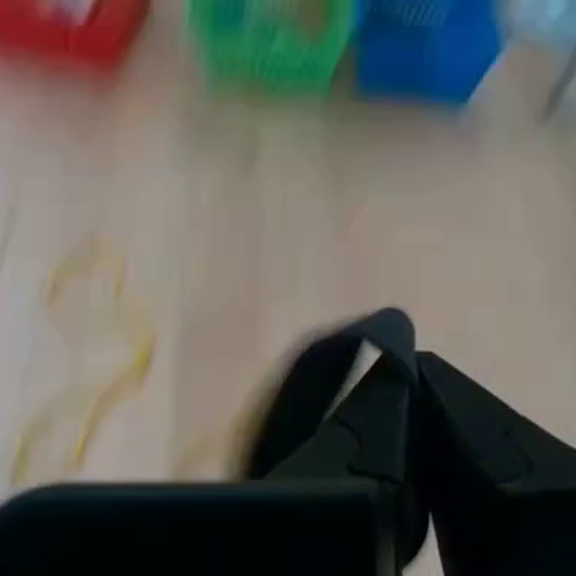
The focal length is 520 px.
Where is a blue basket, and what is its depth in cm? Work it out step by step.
Pixel: (426, 64)
Opposite edges: (357, 66), (493, 60)
Span in pixels = √((493 - 357)² + (66 - 60)²) = 136 px
Actual span ≈ 10.4 cm
Depth = focal length × actual span / span in pixels = 520 × 10.4 / 136 = 39.8 cm
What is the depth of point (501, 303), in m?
0.323
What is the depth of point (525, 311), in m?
0.322
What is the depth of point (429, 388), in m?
0.087
